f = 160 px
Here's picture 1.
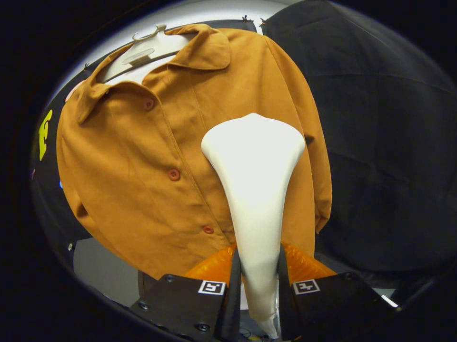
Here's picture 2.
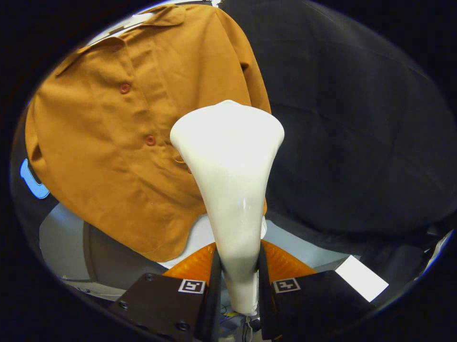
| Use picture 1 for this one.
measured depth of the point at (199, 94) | 6.3 inches |
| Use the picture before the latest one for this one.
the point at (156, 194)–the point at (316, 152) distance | 9.8 inches |
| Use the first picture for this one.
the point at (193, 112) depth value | 6.6 inches |
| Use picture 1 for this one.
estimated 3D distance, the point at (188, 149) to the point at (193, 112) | 2.0 inches |
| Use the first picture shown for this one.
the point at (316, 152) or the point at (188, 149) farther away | the point at (316, 152) |
